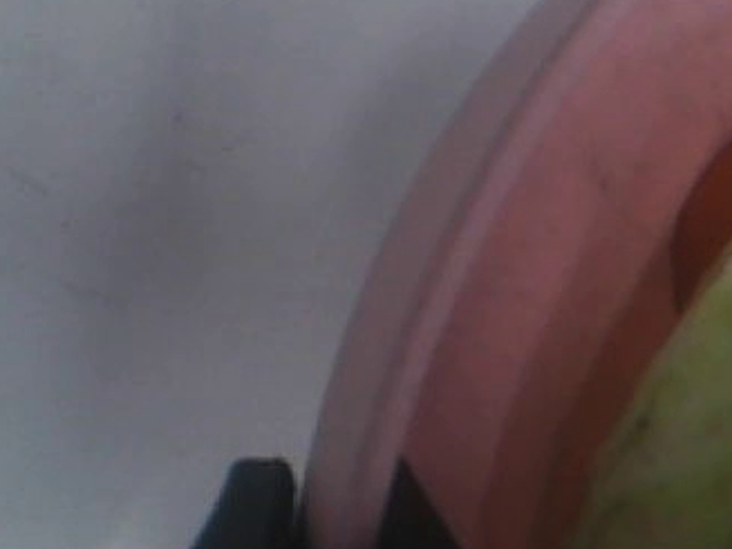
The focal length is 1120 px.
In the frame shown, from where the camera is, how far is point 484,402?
0.135 meters

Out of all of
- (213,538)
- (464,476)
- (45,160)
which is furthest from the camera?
(45,160)

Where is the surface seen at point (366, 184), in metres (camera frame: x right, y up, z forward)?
(0.000, 0.020, 0.248)

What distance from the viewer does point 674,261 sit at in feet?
0.455

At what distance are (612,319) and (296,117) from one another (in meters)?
0.117

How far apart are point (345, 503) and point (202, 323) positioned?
0.444ft

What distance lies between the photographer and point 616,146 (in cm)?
13.6

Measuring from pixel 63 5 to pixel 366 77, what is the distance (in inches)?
2.66

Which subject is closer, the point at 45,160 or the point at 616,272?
the point at 616,272

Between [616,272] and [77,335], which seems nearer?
[616,272]

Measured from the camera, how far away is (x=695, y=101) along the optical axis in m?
0.138

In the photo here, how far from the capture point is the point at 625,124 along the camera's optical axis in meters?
0.136

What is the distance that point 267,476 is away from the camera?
0.362ft

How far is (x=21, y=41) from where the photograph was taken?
21.1 cm

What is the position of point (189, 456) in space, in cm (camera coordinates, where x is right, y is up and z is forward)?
(-3.7, -3.8, 23.3)

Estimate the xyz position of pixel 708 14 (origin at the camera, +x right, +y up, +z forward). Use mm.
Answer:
(41, 31, 136)

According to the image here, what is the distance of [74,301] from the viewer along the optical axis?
0.220 metres

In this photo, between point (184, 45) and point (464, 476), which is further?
point (184, 45)

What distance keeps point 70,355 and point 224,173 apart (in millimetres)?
49

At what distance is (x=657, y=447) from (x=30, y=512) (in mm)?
136

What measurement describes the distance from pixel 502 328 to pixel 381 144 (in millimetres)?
121

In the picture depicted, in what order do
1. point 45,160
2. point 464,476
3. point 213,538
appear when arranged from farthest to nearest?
point 45,160
point 464,476
point 213,538

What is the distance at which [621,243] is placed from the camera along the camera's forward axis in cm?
13.8
